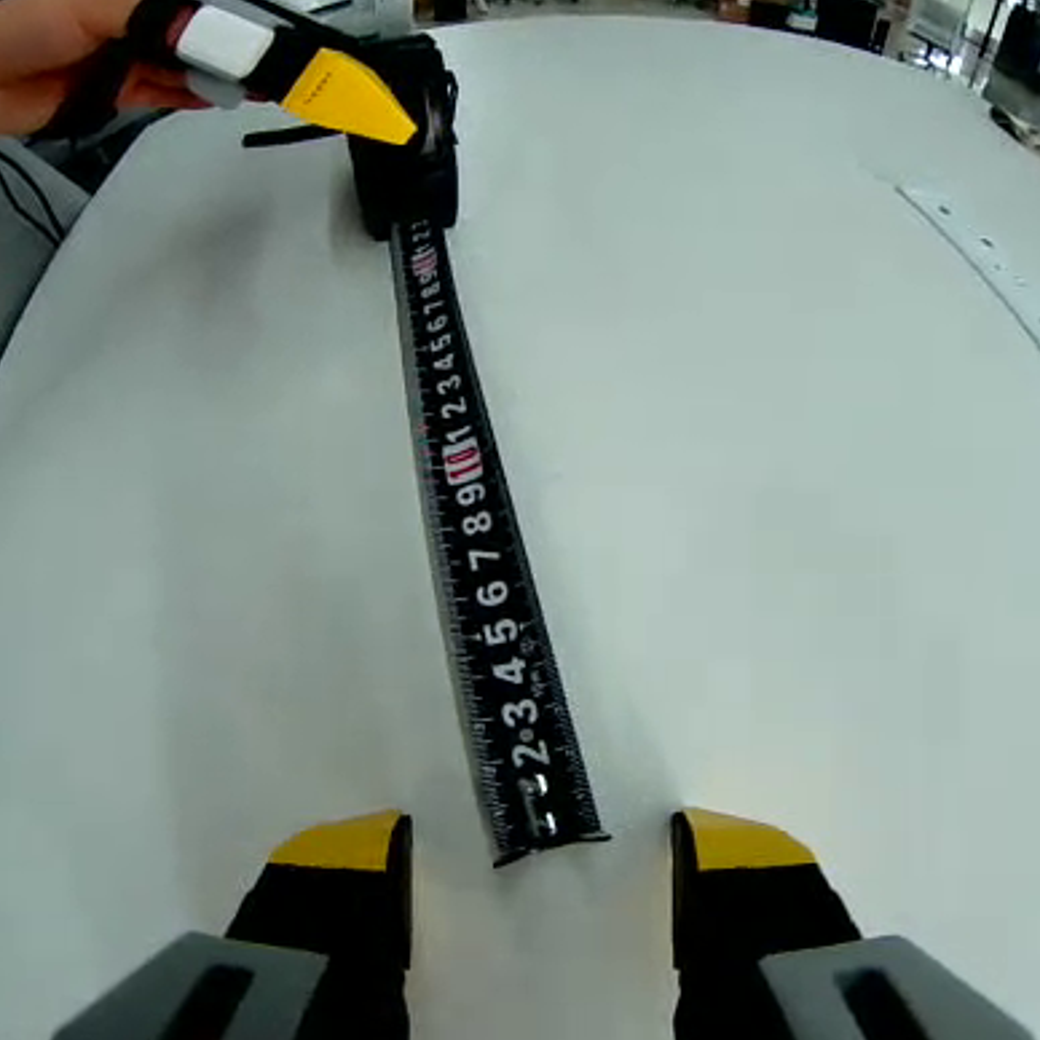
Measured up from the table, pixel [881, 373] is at 0.00 m.
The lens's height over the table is 0.14 m.
